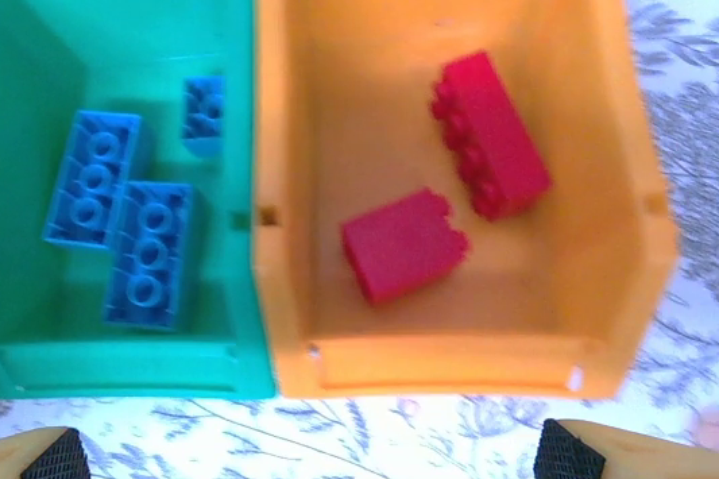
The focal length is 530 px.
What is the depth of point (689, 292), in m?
0.214
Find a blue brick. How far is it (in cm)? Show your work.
Position in the image: (203, 92)
Opposite edges: (201, 157), (204, 77)
Apparent size = sqrt((204 - 201)^2 + (157 - 77)^2) = 80 px
Actual size ≈ 3.6 cm
Depth = focal length * actual size / apparent size = 530 * 3.6 / 80 = 23.9 cm
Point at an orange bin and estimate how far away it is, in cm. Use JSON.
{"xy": [368, 6], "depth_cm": 23.4}
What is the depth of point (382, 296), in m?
0.200
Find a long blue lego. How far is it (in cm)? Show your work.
Position in the image: (109, 146)
Opposite edges: (83, 246), (118, 113)
Apparent size = sqrt((118 - 83)^2 + (246 - 113)^2) = 138 px
Actual size ≈ 6.4 cm
Depth = focal length * actual size / apparent size = 530 * 6.4 / 138 = 24.6 cm
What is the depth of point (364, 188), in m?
0.240
